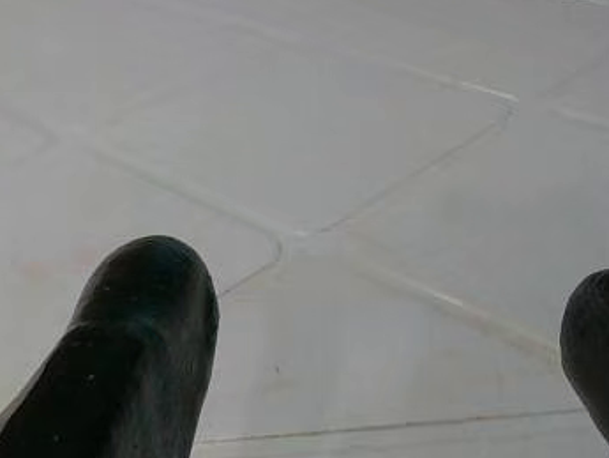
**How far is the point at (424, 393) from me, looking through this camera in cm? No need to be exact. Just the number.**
17

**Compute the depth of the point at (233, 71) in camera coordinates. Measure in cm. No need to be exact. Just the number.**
32

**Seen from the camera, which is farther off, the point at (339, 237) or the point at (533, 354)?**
point at (339, 237)

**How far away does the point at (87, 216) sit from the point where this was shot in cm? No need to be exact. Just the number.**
24

